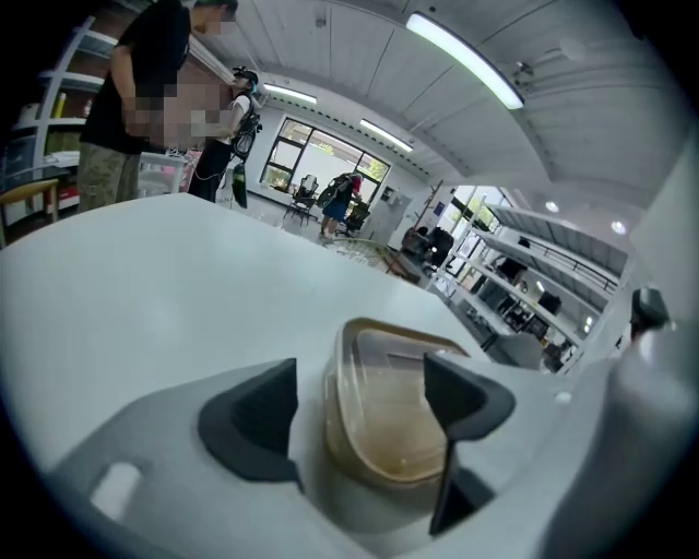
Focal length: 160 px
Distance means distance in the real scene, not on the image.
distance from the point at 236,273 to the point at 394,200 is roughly 5.0 m
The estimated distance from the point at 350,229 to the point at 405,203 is 1.8 m.
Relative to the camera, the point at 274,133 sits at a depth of 3.5 m.
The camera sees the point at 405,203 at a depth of 4.5 m.
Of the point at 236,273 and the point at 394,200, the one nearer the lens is the point at 236,273.
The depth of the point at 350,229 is 4.5 m.
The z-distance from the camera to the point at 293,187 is 4.4 m.
